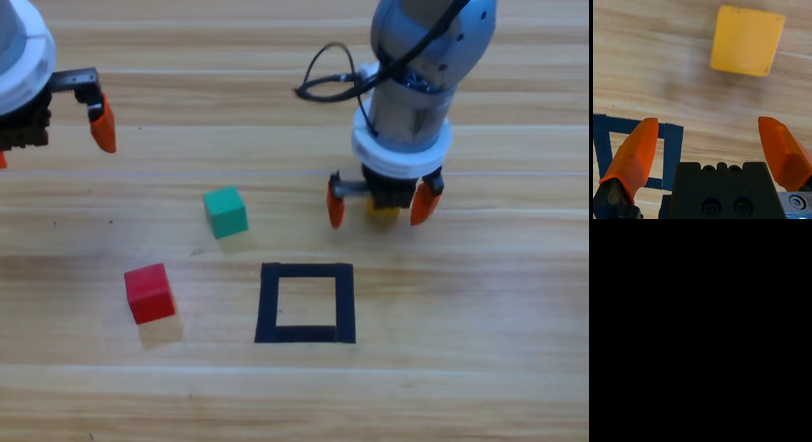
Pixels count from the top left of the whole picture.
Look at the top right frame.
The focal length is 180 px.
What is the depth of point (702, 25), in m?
0.14
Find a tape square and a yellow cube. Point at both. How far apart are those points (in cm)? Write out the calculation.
Tape square: at (673, 151), depth ≈ 20.5 cm
Yellow cube: at (747, 40), depth ≈ 14.7 cm
Gap across the image ≈ 12.5 cm
Depth gap = 20.5 - 14.7 = 5.8 cm
Straight-line distance = √(gap across the image² + depth gap²) = √(12.5² + 5.8²) = 13.8 cm
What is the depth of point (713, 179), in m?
0.07
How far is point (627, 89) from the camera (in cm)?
17.4
